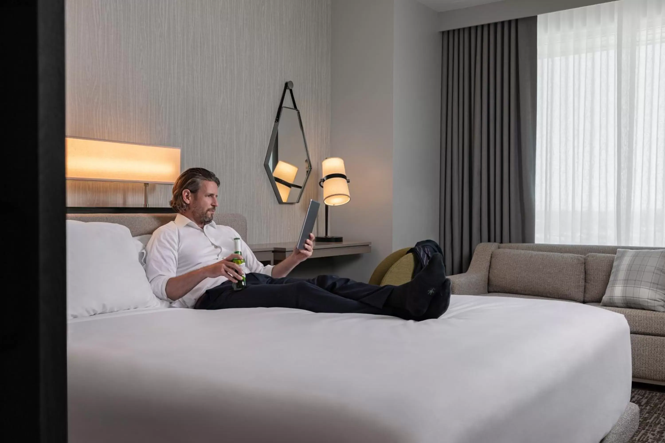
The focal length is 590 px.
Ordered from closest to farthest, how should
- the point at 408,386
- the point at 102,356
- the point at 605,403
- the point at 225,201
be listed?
the point at 408,386 < the point at 102,356 < the point at 605,403 < the point at 225,201

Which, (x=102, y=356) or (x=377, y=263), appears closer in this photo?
(x=102, y=356)

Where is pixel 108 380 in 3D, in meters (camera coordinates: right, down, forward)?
(-0.61, 0.43, 1.60)

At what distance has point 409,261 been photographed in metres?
3.39

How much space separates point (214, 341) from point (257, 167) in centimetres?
270

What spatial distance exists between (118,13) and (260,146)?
1.35 meters

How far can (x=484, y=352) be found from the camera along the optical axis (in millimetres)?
1544

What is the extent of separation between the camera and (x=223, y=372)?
1.42 m

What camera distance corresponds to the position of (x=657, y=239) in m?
4.42

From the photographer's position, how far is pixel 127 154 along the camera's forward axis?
306cm

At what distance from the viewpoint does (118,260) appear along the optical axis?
2482 mm

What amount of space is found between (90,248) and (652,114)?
406 cm

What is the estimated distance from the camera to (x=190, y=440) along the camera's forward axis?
136 centimetres

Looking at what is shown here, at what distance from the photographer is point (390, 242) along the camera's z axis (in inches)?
187

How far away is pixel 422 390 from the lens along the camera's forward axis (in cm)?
121

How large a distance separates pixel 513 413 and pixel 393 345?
0.36m

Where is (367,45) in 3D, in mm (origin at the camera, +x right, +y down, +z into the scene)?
(286, -1452, 4879)

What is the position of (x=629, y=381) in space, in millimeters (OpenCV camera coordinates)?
(1195, 644, 2383)

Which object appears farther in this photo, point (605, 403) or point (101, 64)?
point (101, 64)

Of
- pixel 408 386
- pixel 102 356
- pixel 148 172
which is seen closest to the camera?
pixel 408 386

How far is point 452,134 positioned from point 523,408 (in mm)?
4095

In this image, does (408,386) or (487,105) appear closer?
(408,386)

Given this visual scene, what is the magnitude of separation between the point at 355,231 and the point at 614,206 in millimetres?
2047
